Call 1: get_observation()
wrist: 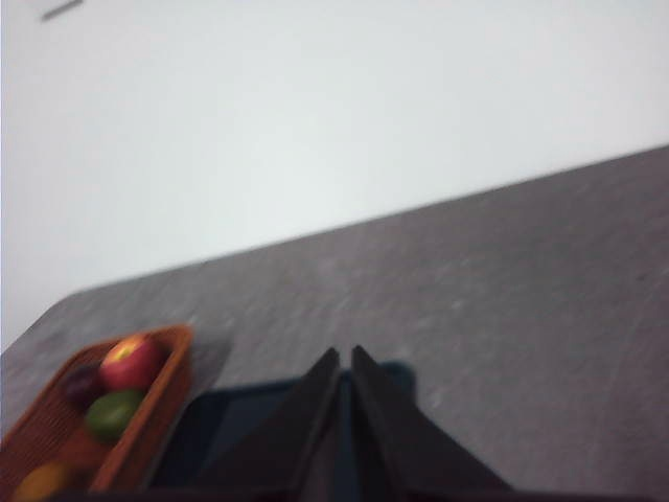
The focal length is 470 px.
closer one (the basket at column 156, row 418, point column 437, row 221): basket at column 156, row 418
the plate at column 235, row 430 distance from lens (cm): 49
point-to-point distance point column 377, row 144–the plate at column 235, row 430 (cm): 47
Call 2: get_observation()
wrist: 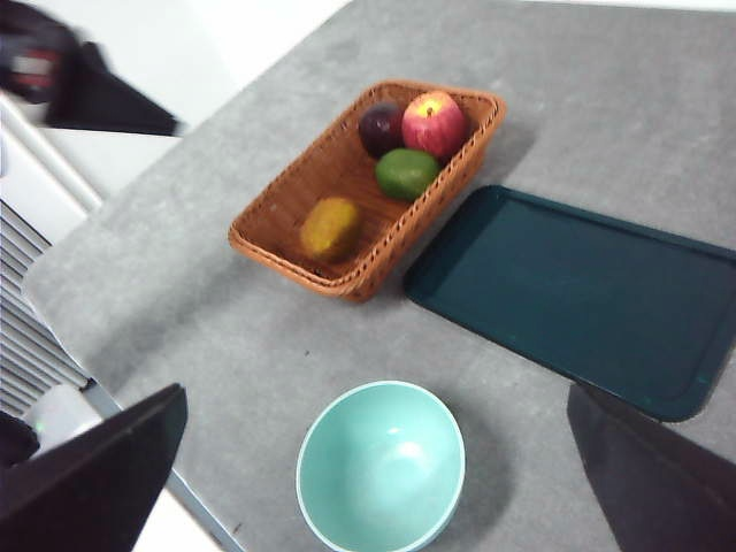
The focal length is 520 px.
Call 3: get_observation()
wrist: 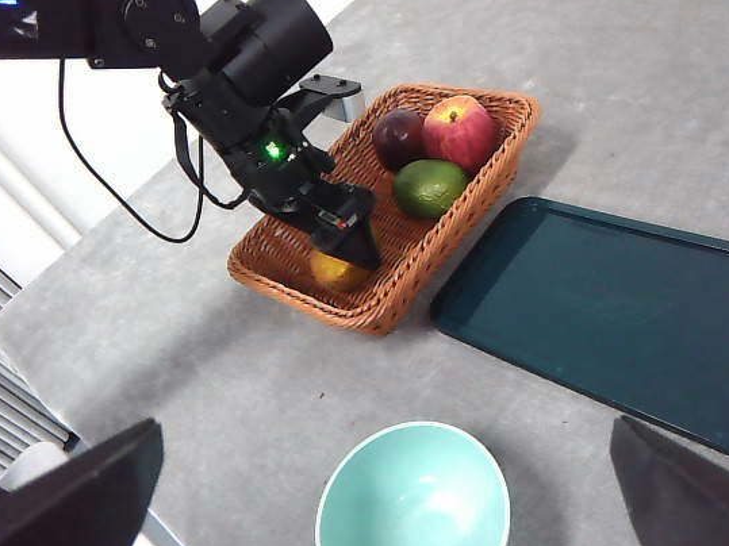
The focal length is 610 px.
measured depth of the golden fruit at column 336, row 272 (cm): 53
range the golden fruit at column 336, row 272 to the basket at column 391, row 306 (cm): 7
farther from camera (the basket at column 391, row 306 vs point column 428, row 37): point column 428, row 37
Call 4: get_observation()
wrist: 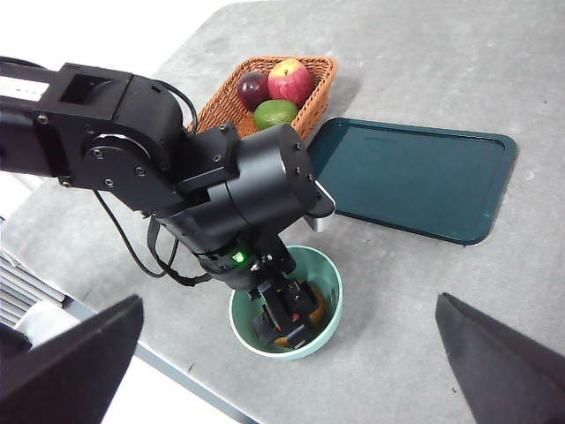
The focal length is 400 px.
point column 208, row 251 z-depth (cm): 31
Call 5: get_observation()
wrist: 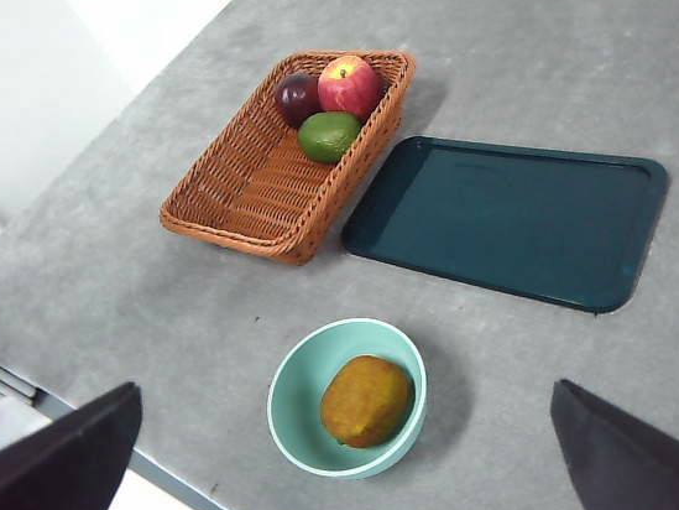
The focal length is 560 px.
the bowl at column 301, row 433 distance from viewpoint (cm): 41
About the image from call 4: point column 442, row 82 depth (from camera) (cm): 59
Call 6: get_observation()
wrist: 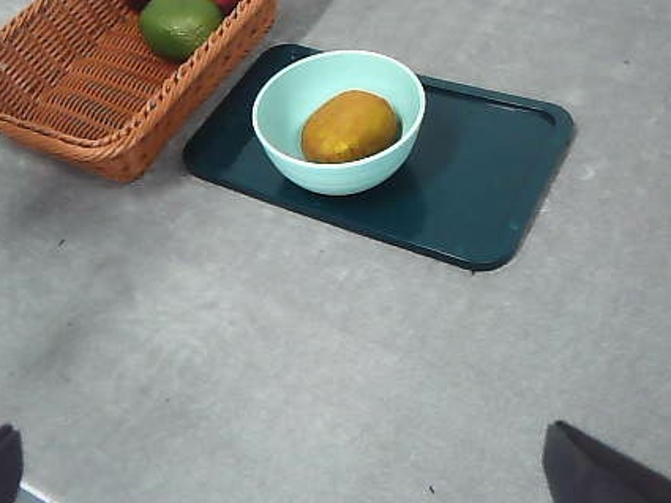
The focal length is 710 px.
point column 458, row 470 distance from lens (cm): 39
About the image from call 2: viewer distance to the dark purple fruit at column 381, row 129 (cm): 58
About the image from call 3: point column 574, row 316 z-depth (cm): 46
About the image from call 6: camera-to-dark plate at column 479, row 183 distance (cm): 52
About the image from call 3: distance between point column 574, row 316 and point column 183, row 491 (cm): 34
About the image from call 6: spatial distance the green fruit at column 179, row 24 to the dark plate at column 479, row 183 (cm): 28
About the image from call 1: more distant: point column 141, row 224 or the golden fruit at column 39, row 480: point column 141, row 224
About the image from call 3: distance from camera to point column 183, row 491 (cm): 50
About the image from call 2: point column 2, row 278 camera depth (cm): 136
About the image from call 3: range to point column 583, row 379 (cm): 43
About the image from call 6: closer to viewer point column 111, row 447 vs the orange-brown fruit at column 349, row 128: point column 111, row 447
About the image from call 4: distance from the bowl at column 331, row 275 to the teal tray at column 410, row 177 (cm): 18
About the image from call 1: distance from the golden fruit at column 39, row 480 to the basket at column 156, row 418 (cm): 11
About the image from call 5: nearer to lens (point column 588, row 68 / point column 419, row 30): point column 588, row 68
